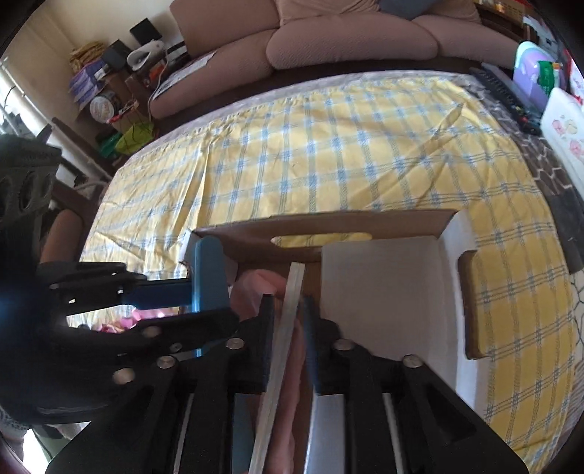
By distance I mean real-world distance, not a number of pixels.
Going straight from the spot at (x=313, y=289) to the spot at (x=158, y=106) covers 102cm.
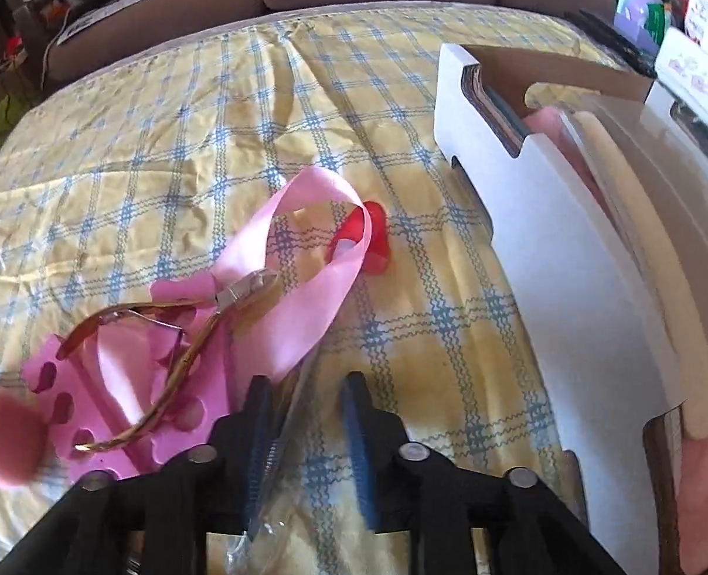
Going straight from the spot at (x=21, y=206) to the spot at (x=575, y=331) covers 33cm.
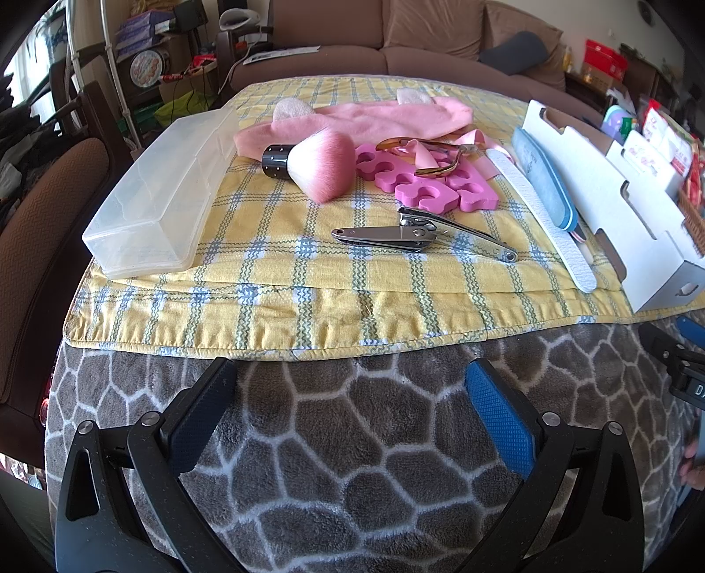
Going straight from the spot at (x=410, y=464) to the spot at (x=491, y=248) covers 11cm.
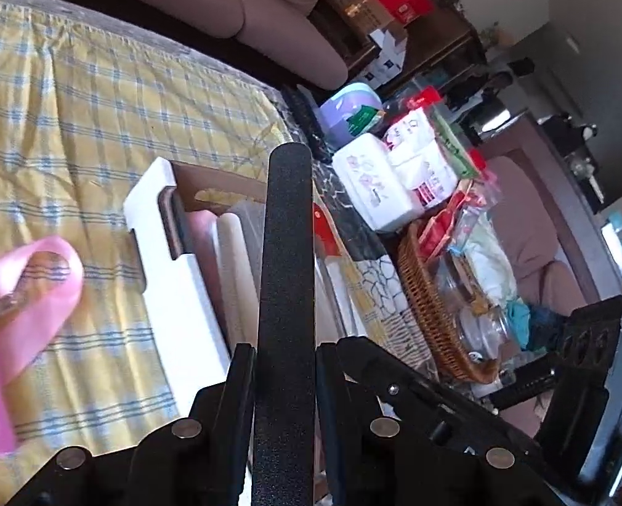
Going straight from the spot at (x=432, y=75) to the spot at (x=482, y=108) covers 102cm.
